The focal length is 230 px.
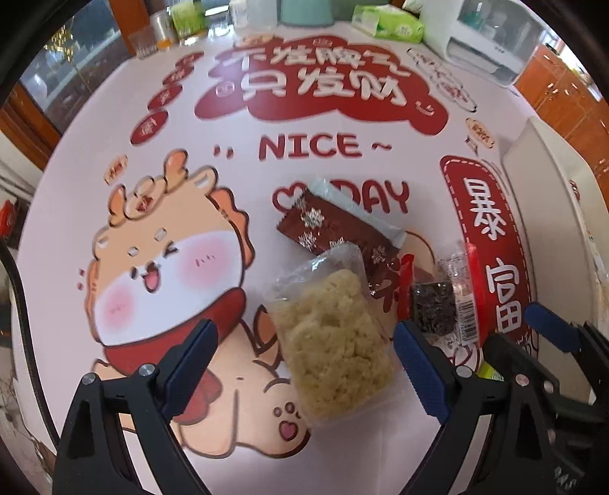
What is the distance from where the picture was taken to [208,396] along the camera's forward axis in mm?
130

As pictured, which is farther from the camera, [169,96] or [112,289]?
[169,96]

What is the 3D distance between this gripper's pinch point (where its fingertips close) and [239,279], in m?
0.052

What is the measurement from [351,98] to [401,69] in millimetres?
145

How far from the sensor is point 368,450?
4.68 inches

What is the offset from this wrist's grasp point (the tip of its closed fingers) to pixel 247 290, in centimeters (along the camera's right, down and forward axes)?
(-3.6, -1.3, 2.1)

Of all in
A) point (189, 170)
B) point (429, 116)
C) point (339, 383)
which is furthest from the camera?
point (429, 116)

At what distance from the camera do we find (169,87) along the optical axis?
0.747 feet

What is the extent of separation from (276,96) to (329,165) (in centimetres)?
11.3

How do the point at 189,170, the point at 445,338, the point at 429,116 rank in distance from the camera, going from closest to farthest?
the point at 445,338, the point at 189,170, the point at 429,116

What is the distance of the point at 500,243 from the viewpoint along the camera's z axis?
0.165 metres

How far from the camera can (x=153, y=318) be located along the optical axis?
144 mm

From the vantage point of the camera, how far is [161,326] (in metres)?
0.142

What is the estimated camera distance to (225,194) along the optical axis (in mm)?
172

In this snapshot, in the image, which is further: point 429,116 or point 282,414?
point 429,116

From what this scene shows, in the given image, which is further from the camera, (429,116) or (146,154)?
(429,116)

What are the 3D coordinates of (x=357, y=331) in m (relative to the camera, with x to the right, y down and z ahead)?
(0.029, 0.039, 0.119)

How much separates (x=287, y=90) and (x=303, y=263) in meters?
0.201

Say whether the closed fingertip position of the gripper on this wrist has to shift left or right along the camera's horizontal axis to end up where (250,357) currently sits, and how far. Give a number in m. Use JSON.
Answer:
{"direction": "left", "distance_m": 0.033}

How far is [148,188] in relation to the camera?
175 mm

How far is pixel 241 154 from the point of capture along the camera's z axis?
0.184 m

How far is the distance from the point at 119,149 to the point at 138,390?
27.8cm

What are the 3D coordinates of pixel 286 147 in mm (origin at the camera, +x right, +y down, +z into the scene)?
(-14, -95, 186)

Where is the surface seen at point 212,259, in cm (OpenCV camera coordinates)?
(-6.3, 0.1, 15.7)

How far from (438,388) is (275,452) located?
0.124 meters

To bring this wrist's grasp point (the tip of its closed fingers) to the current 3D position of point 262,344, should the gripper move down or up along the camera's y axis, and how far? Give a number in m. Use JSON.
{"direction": "down", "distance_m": 0.021}

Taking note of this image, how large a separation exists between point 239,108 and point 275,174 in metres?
0.104
